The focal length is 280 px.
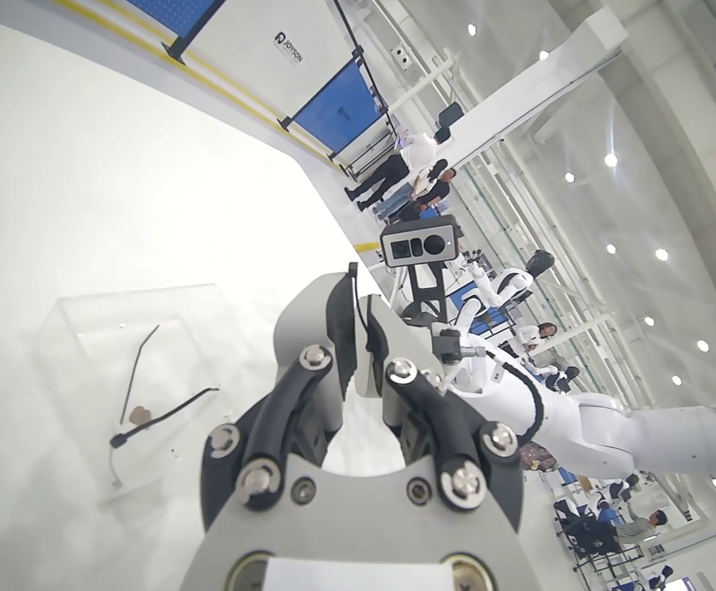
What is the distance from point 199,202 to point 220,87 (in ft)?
8.514

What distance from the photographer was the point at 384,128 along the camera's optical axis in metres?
4.383

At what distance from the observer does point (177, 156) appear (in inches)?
12.11

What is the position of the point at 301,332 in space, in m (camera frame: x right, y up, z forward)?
(-0.019, -0.012, 0.092)

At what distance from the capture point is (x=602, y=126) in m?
3.382

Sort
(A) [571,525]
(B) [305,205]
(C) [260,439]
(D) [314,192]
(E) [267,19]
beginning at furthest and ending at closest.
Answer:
(A) [571,525], (E) [267,19], (D) [314,192], (B) [305,205], (C) [260,439]

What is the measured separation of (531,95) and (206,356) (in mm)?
4637

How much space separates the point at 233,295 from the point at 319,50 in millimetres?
3077

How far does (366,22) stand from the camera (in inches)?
170.30

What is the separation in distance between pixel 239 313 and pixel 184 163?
194mm

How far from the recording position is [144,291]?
0.199 m

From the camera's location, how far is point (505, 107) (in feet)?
11.476

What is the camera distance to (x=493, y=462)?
0.206ft

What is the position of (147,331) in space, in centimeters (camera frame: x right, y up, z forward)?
(-14.4, -2.4, 18.6)

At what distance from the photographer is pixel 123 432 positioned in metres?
0.146

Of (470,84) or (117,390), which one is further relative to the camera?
(470,84)

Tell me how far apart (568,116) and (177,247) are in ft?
17.534

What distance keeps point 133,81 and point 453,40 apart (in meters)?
5.793

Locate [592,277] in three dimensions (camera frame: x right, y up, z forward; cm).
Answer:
(435.9, 32.6, 490.9)

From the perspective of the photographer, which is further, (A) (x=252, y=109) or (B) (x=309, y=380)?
(A) (x=252, y=109)

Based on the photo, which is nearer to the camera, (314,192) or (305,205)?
(305,205)

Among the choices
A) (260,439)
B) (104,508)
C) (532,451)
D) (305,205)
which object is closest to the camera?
(260,439)

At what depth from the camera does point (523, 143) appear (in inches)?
179.85
